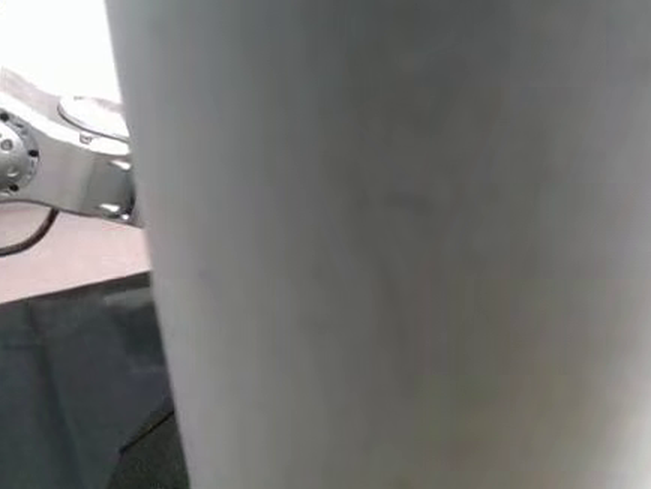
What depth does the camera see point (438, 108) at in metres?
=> 0.040 metres
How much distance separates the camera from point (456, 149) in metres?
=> 0.041 metres
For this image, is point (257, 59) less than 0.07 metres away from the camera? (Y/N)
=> Y
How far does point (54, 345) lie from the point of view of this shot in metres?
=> 0.479 metres
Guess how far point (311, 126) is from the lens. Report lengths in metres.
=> 0.042 metres
